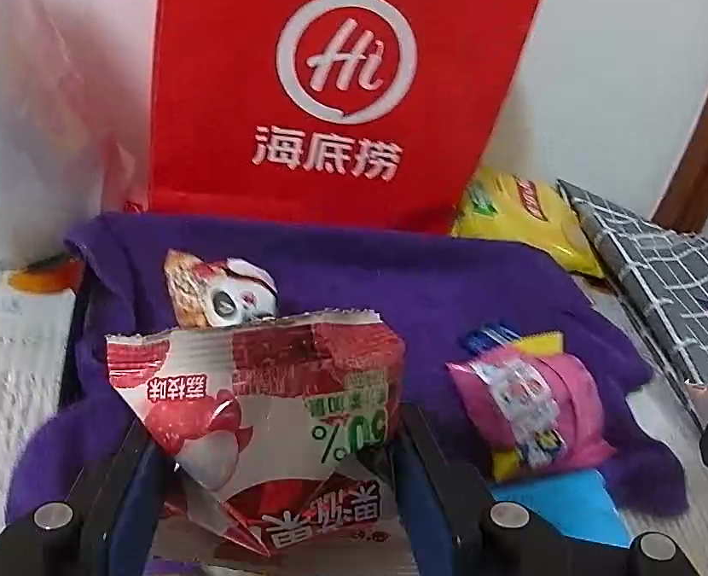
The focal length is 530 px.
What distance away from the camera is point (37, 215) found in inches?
10.77

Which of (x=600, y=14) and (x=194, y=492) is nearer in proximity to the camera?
(x=194, y=492)

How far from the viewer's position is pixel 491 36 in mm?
295

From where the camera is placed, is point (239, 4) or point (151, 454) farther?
point (239, 4)

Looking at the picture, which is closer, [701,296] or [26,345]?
[26,345]

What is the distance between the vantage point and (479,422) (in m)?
0.26

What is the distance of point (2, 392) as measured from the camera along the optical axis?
228mm

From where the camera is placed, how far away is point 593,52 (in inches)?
18.80

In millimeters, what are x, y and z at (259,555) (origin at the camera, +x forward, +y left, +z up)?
(105, 19, -60)

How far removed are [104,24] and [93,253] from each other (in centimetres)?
19.2

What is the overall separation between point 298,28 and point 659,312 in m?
0.36

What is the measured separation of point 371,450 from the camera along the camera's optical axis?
10.2 centimetres

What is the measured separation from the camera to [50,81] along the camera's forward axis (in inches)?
9.79

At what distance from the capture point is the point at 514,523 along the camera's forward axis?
78 millimetres

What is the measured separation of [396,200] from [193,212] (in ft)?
0.46

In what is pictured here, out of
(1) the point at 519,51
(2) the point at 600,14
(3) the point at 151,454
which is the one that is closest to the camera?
(3) the point at 151,454

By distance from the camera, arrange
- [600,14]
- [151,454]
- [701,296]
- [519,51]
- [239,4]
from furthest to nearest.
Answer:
[701,296]
[600,14]
[519,51]
[239,4]
[151,454]

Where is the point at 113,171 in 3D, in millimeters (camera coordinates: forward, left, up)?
(333, 166, 82)

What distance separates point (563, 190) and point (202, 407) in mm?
545

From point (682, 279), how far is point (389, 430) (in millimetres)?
561

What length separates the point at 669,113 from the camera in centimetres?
56.4

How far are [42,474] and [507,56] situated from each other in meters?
0.34

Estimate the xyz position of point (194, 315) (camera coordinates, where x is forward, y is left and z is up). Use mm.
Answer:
(244, 77, -13)
